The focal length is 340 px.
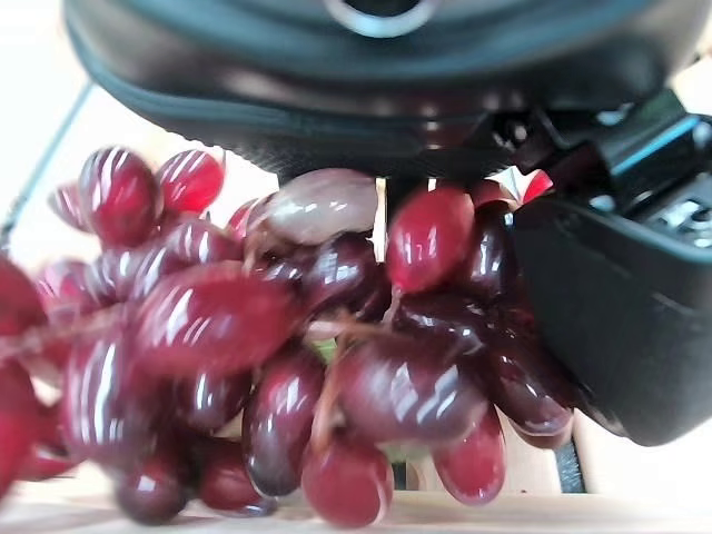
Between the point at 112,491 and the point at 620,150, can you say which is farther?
the point at 112,491

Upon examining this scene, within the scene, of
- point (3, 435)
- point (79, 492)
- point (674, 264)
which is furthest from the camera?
point (79, 492)

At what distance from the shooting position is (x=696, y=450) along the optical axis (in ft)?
0.35

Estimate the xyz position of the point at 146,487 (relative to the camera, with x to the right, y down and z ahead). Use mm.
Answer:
(-50, 46, 74)

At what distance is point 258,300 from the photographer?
0.07 metres

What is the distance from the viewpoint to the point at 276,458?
0.239 ft

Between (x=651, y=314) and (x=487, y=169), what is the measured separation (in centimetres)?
4.1

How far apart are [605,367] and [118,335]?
3.82 inches

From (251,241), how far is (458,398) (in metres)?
0.06

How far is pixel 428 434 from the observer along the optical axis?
0.07 meters

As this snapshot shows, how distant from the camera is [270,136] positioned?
2.52 inches

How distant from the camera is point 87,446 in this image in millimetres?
68

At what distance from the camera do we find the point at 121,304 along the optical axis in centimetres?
7.9

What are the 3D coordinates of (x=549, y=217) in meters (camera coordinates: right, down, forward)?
(0.031, -0.011, 0.061)

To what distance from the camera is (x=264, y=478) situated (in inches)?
2.91

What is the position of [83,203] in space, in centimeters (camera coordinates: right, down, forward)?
(-7.1, -1.9, 8.4)

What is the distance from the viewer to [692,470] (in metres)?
0.10

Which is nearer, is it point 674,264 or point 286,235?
point 674,264

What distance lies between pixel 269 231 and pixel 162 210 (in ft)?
0.11

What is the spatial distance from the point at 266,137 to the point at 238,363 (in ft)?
0.15

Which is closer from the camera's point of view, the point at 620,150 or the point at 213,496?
the point at 620,150

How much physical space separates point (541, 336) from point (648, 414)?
0.02 meters

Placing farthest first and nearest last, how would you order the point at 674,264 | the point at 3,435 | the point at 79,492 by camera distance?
the point at 79,492 → the point at 3,435 → the point at 674,264
